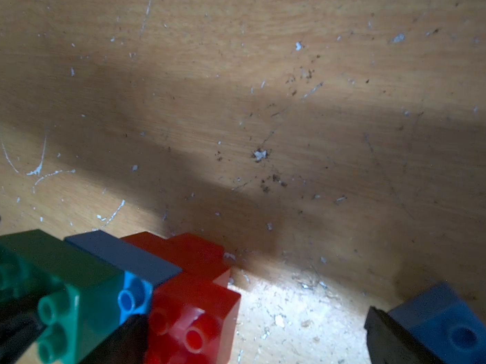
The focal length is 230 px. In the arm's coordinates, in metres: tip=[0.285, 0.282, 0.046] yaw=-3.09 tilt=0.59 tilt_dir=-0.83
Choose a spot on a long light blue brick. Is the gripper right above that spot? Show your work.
Long light blue brick: pixel (464, 339)
Spot straight below the gripper: (279, 287)
Gap right in the picture ≈ 0.075 m
Gap up in the picture ≈ 0.002 m
Picture right, in the arm's axes = (cos(yaw), sin(yaw)) = (cos(-3.09), sin(-3.09)) = (-0.999, -0.052)
Picture up, in the arm's axes = (-sin(yaw), cos(yaw)) = (0.052, -0.999)
Move = gap right × picture right + gap up × picture up = 0.075 × (-0.999, -0.052) + 0.002 × (0.052, -0.999) = (-0.075, -0.006) m
Target = tip + move = (0.285, 0.282) + (-0.075, -0.006) = (0.210, 0.276) m
Distance to move = √((-0.075)² + (-0.006)²) = 0.075 m
Lined up (within 0.02 m)? 0.075 ≥ 0.02, so no
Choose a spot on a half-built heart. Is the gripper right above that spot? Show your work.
Half-built heart: pixel (189, 302)
Spot straight below the gripper: (279, 287)
Gap right in the picture ≈ -0.018 m
Gap up in the picture ≈ 0.013 m (measured parallel to the ground, though from here the point appears below the landing spot)
Picture right, in the arm's axes = (cos(yaw), sin(yaw)) = (cos(-3.09), sin(-3.09)) = (-0.999, -0.052)
Picture up, in the arm's axes = (-sin(yaw), cos(yaw)) = (0.052, -0.999)
Move = gap right × picture right + gap up × picture up = -0.018 × (-0.999, -0.052) + 0.013 × (0.052, -0.999) = (0.019, -0.012) m
Target = tip + move = (0.285, 0.282) + (0.019, -0.012) = (0.304, 0.270) m
Distance to move = √(0.019² + (-0.012)²) = 0.022 m
Lined up (within 0.02 m)? 0.022 ≥ 0.02, so no
